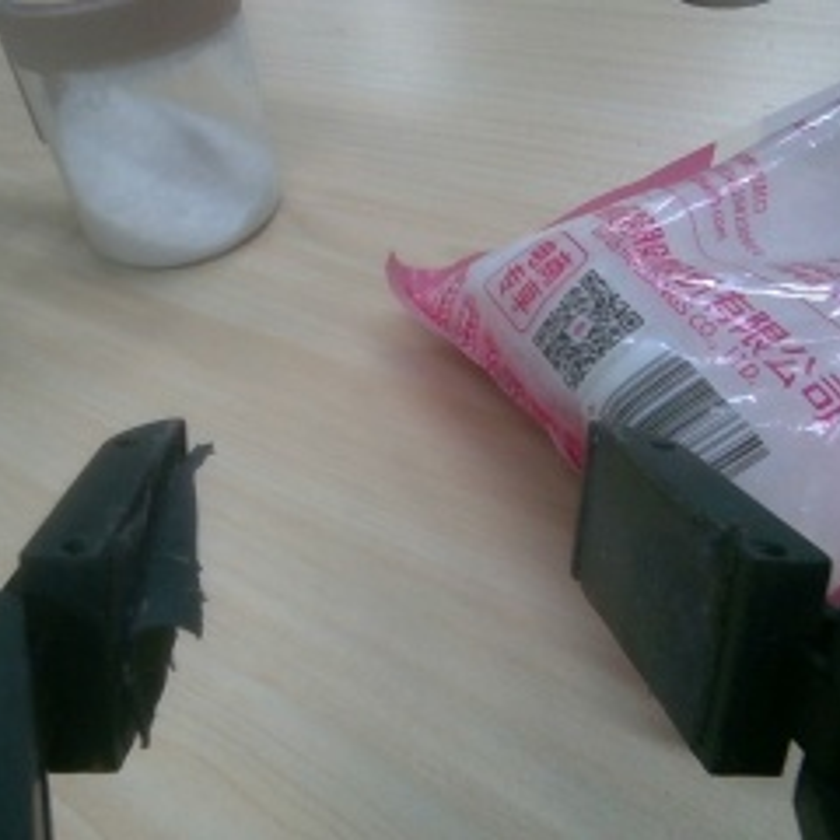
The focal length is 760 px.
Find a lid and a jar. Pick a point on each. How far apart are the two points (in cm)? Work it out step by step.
Lid: at (43, 43), depth ≈ 22.4 cm
Jar: at (138, 78), depth ≈ 23.1 cm
Gap in the image plane ≈ 2.7 cm
Depth gap = 23.1 - 22.4 = 0.7 cm
Distance = sqrt(gap in the image plane^2 + depth gap^2) = sqrt(2.7^2 + 0.7^2) = 2.8 cm
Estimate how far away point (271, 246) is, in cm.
28.5
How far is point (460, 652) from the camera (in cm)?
16.6
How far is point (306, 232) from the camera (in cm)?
28.8
